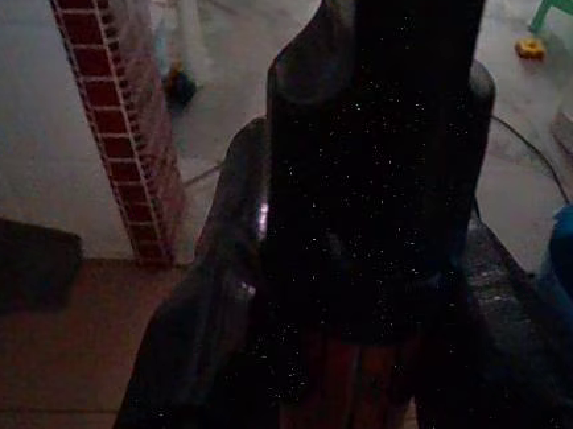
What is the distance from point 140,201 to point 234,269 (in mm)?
872

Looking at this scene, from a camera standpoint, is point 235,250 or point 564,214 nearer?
point 235,250

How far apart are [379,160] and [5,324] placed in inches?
40.36

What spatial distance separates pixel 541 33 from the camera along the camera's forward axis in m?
1.58

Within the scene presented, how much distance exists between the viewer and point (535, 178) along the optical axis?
116.3 centimetres

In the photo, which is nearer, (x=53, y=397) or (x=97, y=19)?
(x=97, y=19)

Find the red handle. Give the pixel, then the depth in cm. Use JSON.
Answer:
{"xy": [332, 428], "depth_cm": 8.4}

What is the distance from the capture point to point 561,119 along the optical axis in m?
1.23

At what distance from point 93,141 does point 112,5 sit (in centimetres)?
22.6

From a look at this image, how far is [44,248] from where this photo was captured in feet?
3.19

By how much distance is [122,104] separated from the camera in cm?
76.4

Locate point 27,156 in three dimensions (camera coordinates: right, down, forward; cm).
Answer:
(-41.4, -9.4, 86.0)

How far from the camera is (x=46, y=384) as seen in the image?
876 millimetres

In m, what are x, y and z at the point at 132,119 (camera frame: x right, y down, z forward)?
(-0.227, -0.141, 0.790)

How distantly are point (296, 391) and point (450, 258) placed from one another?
0.03m

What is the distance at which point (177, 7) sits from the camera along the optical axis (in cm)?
125.9

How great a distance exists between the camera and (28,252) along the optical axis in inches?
38.01
